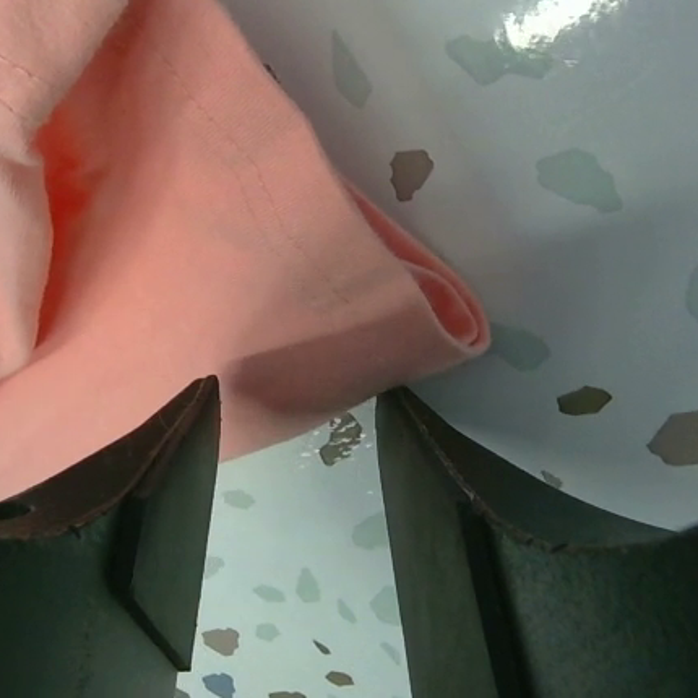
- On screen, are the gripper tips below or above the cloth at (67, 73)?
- The gripper tips appear below the cloth at (67, 73) in the image.
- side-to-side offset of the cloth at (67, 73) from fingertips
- About 4.1 cm to the left.
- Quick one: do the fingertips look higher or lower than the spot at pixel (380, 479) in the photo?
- The fingertips are higher in the photo.
